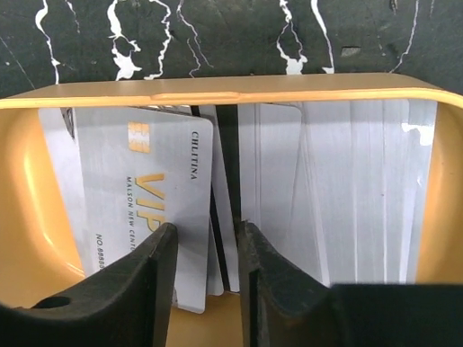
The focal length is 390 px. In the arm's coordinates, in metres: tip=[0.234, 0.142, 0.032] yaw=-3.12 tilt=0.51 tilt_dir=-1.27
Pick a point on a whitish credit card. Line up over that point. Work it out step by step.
Whitish credit card: pixel (145, 146)
Going straight down, the gripper lands at: (206, 230)
Offset right in the image: about -0.021 m
Offset up in the image: about 0.032 m
Image right, in the arm's axes = (cos(yaw), sin(yaw)) = (cos(-3.12), sin(-3.12)) = (-1.000, -0.022)
Image up, in the arm's axes = (-sin(yaw), cos(yaw)) = (0.022, -1.000)
Move = offset right * image right + offset up * image up = -0.021 * (-1.000, -0.022) + 0.032 * (0.022, -1.000) = (0.022, -0.032) m
Target = tip + move = (0.234, 0.142) + (0.022, -0.032) = (0.256, 0.110) m
Length of the move = sqrt(0.022^2 + (-0.032)^2) = 0.039 m
Already lined up (within 0.02 m)? 0.039 >= 0.02, so no
